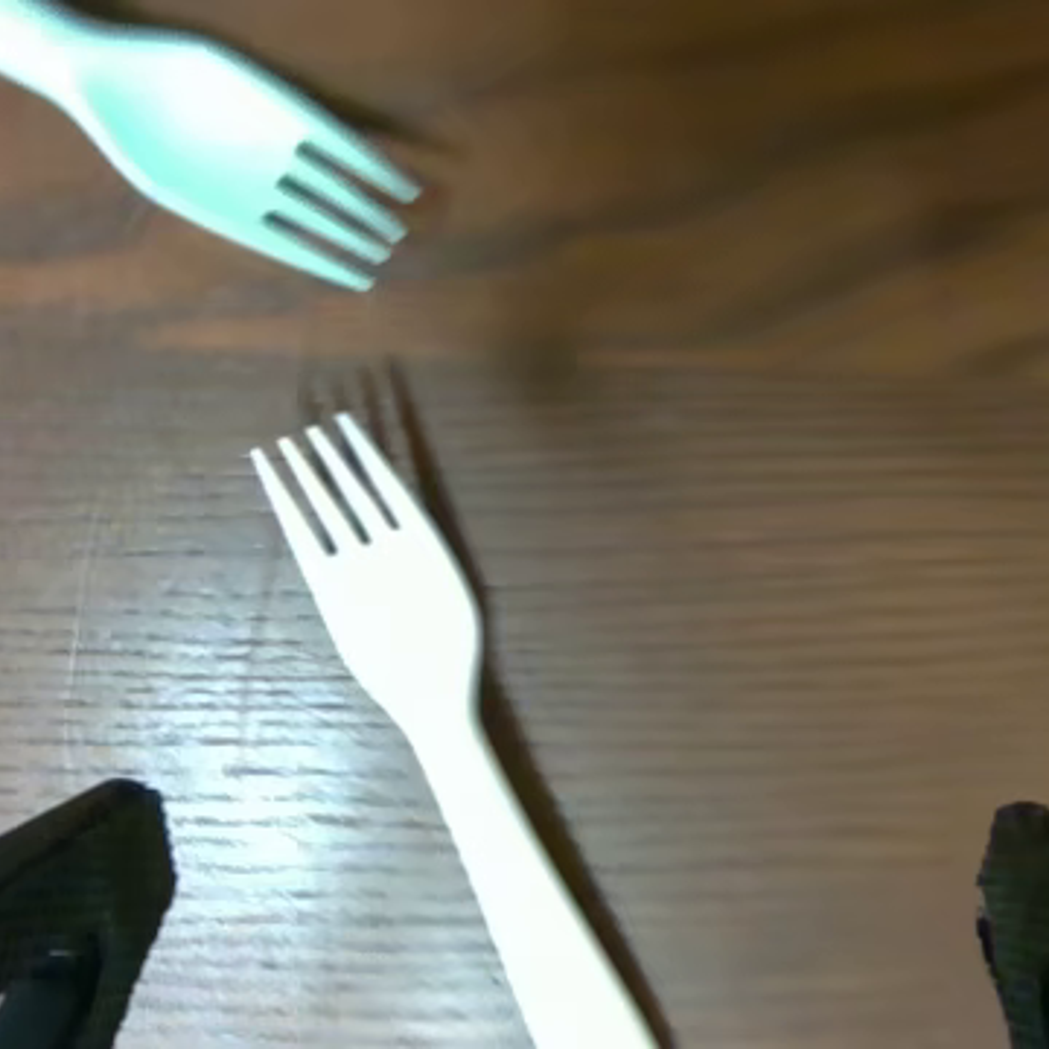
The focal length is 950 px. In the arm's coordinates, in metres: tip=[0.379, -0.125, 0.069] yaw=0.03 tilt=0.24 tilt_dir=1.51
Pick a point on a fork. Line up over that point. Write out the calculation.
Fork: pixel (386, 581)
Spot straight below the gripper: (560, 628)
Gap right in the image ≈ -0.032 m
Gap up in the image ≈ 0.009 m
Image right, in the arm's axes = (cos(yaw), sin(yaw)) = (cos(0.03), sin(0.03)) = (1.000, 0.030)
Image up, in the arm's axes = (-sin(yaw), cos(yaw)) = (-0.030, 1.000)
Move = gap right · image right + gap up · image up = -0.032 · (1.000, 0.030) + 0.009 · (-0.030, 1.000) = (-0.032, 0.008) m
Goal = tip + move = (0.379, -0.125) + (-0.032, 0.008) = (0.347, -0.117) m
Length of the move = √((-0.032)² + 0.008²) = 0.033 m
Lined up before the move (within 0.02 m)? 0.033 ≥ 0.02, so no
